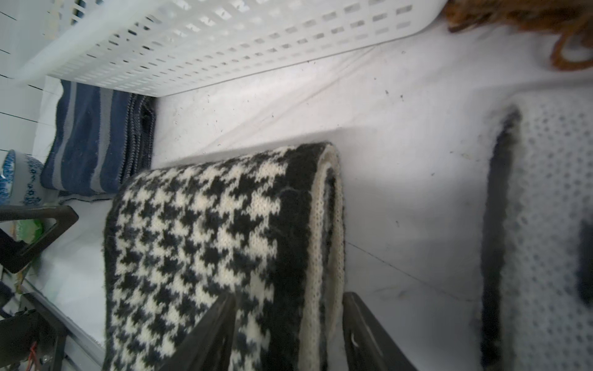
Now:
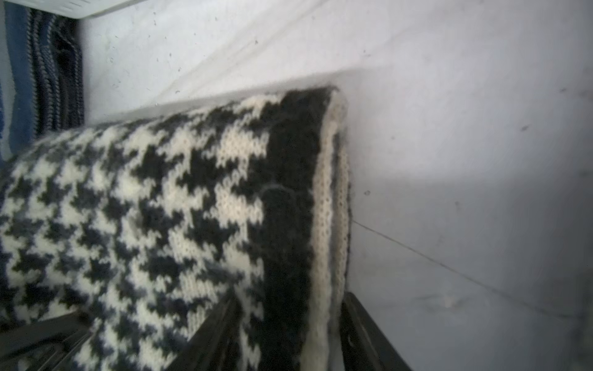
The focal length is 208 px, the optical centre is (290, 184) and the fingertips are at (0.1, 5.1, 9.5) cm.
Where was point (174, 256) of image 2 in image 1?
[218, 247]
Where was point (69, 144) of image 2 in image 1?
[160, 178]
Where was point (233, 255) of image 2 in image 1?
[255, 241]
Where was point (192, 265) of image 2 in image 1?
[226, 255]
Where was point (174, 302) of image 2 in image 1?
[215, 285]
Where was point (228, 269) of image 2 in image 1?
[249, 256]
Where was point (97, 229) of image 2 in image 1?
[173, 234]
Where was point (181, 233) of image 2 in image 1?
[225, 228]
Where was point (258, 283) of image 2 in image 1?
[272, 262]
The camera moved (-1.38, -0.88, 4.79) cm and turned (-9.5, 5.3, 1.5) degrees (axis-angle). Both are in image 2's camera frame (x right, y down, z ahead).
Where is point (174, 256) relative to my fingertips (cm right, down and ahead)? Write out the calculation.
Same point in image 1: (218, 247)
Lens distortion: small, but non-square pixels can throw off triangulation
Estimated depth ≈ 9.5 cm
Right of the camera ≈ -5.3 cm
Down from the camera ≈ 3.0 cm
Offset = (right, down, depth) - fingertips = (-5.3, 3.0, 9.5) - (0.1, 5.1, 9.5) = (-5.4, -2.1, 0.0) cm
Is that point where the fingertips would close? no
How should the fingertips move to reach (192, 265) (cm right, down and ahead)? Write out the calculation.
Same point in image 1: (226, 255)
Lens distortion: small
With the camera's turn undone = (226, 255) rotated by (9.5, -5.3, -1.5) degrees = (209, 222)
Disparity in y = 222 - 265 = -43 px
Pixels from centre = 222 - 184 = 38 px
Depth = (focal length × move down - pixels from centre × move ahead) / disparity = (208 × (-0.88) - 38 × 4.79) / (-43) = (-183.04 - 182.02) / (-43) = -365.06 / (-43) = 8.5 cm
Right of the camera ≈ -4.0 cm
Down from the camera ≈ 3.1 cm
Offset = (right, down, depth) - fingertips = (-4.0, 3.1, 8.5) - (0.1, 5.1, 9.5) = (-4.1, -2.0, -1.0) cm
Is that point where the fingertips would close? no
